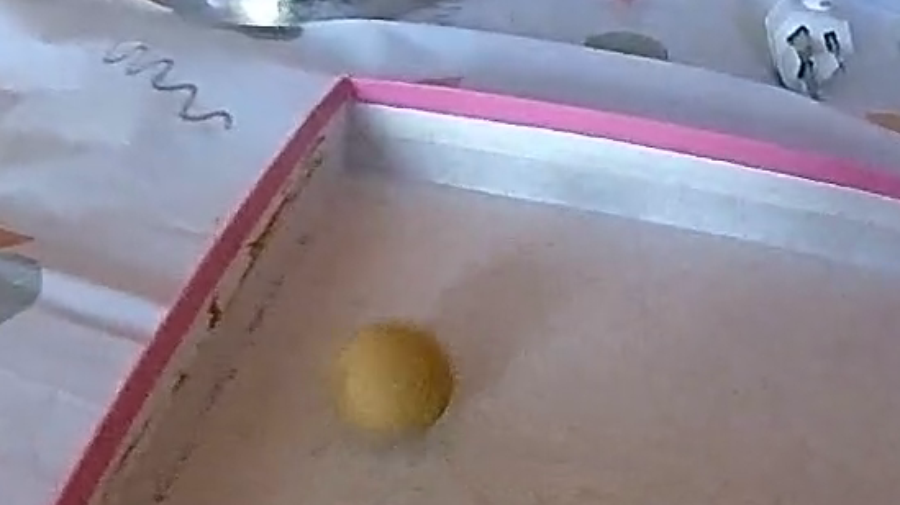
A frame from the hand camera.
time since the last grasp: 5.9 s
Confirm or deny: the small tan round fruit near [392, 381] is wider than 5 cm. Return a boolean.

false

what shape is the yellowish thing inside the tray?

round, like a ball

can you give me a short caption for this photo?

a single yellowish-brown ball sits in a shallow tray with a pink rim.

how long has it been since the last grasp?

it's been 5.9 seconds since the last grasp.

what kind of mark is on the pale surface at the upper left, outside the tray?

a dark squiggly line

